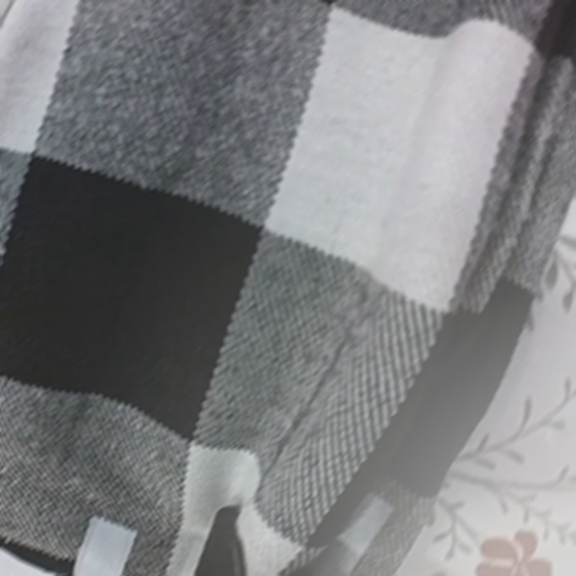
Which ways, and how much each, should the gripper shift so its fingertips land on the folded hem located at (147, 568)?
0.021 m to the left; 0.015 m down; 0.000 m back.
